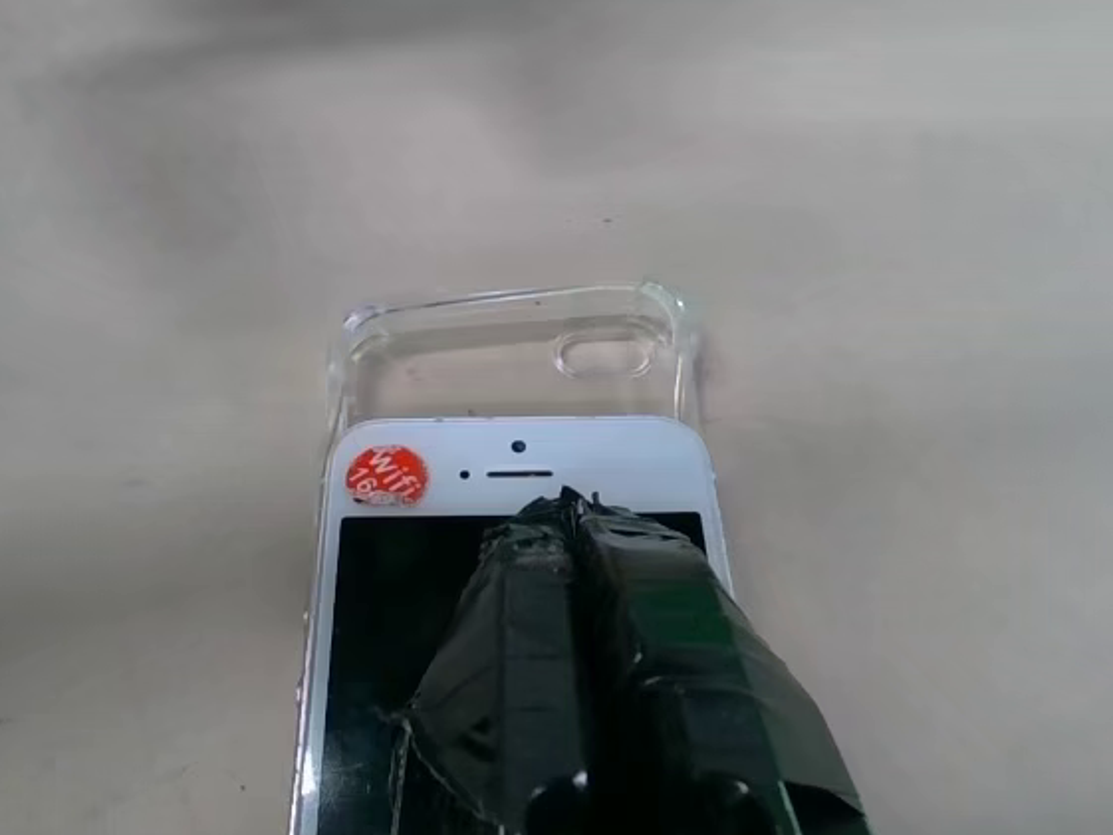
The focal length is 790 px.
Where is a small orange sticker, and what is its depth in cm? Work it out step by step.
Position in the image: (385, 477)
Edge pixels: (346, 477), (429, 477)
Size in the image = 429 - 346 = 83 px
Real size ~ 1.2 cm
Distance from the camera = focal length * real size / size in the image = 790 * 1.2 / 83 = 11.4 cm
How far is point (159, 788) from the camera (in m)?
0.10
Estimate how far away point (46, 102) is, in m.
0.14
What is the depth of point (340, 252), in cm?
13.1
